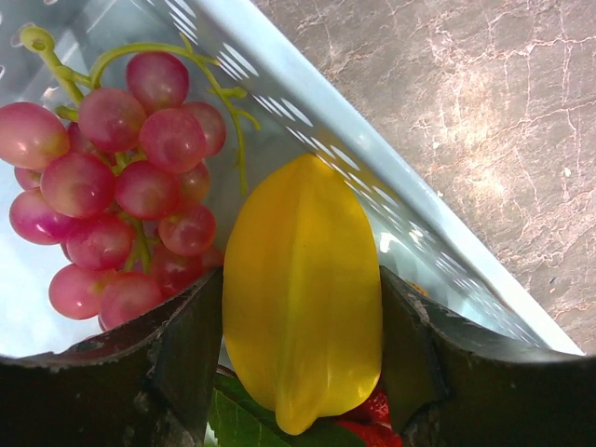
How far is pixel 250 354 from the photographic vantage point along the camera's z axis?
11.1 centimetres

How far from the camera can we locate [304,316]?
0.10 metres

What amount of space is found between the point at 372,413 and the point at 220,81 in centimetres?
12.5

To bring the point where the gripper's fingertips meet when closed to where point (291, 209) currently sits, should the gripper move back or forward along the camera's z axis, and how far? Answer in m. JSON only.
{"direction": "back", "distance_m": 0.040}

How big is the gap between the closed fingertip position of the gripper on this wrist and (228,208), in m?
0.04

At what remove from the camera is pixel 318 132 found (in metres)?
0.08

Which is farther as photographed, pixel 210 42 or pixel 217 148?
pixel 217 148

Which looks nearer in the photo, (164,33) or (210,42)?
(210,42)

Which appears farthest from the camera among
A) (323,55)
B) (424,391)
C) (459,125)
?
(459,125)

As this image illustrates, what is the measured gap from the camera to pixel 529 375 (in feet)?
0.15

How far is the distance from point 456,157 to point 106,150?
14.2 centimetres

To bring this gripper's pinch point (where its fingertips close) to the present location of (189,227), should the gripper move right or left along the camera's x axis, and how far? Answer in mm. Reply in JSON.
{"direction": "left", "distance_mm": 33}

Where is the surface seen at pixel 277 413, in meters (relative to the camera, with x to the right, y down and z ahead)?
(-0.007, 0.054, 0.102)

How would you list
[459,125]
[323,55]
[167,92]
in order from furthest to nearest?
[459,125] → [323,55] → [167,92]

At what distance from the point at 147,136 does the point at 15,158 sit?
0.04 m

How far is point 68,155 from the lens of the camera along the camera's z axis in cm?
10.0

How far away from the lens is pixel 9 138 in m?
0.10

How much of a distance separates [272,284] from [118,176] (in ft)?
0.18

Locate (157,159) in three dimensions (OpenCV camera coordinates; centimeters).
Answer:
(-4.1, -1.8, 10.1)

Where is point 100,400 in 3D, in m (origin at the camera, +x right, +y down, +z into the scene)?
(-0.030, 0.026, 0.052)

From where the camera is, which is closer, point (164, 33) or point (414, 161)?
point (164, 33)

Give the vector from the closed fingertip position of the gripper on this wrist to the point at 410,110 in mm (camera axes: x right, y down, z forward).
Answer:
(47, -67, 4)

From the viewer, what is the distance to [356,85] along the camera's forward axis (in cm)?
14.5

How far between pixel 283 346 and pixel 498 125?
140mm

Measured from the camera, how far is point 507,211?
18.5cm

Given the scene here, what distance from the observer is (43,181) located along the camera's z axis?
0.10 metres

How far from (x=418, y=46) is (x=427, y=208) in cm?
9.8
